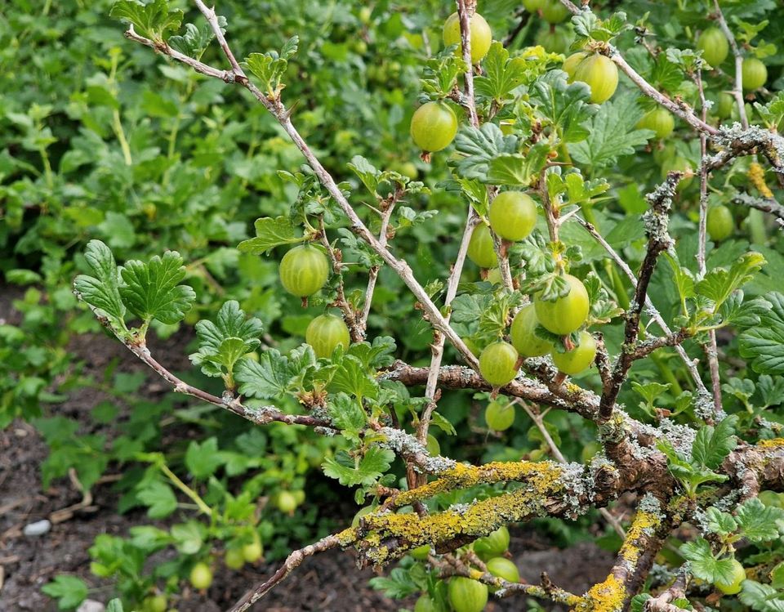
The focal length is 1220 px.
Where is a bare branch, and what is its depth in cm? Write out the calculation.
Pixel: (643, 280)
Edge pixels: (606, 420), (672, 172)
Apparent span = sqrt((672 - 606)^2 + (420 - 172)^2) = 257 px
Actual span: about 8.4 cm
Depth = focal length * actual span / apparent span = 1220 * 8.4 / 257 = 39.9 cm
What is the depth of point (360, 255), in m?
0.469
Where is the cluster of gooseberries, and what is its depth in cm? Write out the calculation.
Pixel: (535, 314)
Edge pixels: (501, 193), (561, 371)
Apparent span = sqrt((561 - 501)^2 + (371 - 193)^2) = 188 px
Actual span: about 6.3 cm
Depth = focal length * actual span / apparent span = 1220 * 6.3 / 188 = 40.9 cm
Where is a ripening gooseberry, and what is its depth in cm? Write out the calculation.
Pixel: (564, 309)
Edge pixels: (544, 327), (585, 289)
Apparent span = sqrt((585 - 544)^2 + (327 - 289)^2) = 56 px
Actual span: about 1.8 cm
Depth = focal length * actual span / apparent span = 1220 * 1.8 / 56 = 39.2 cm
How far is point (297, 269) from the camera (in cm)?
45.0
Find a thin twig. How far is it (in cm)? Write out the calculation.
Pixel: (702, 261)
Edge pixels: (699, 68), (715, 411)
Apparent span = sqrt((715 - 699)^2 + (411 - 68)^2) = 343 px
Actual span: about 14.2 cm
Depth = focal length * actual span / apparent span = 1220 * 14.2 / 343 = 50.5 cm
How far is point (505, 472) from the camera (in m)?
0.466
